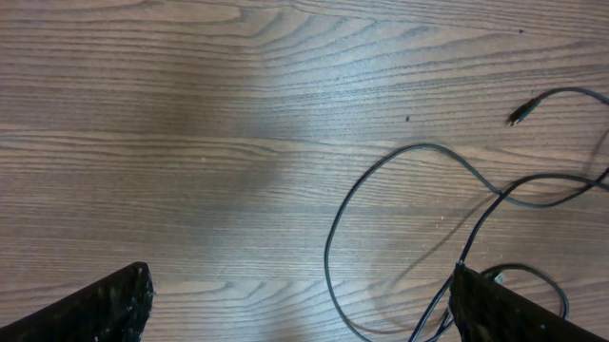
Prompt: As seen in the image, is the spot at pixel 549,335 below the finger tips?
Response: yes

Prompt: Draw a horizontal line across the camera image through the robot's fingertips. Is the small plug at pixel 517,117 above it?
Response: yes

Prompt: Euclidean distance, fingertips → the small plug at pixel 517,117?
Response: 13.9 in

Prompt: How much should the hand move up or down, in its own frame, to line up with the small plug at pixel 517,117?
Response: down by 0.9 in

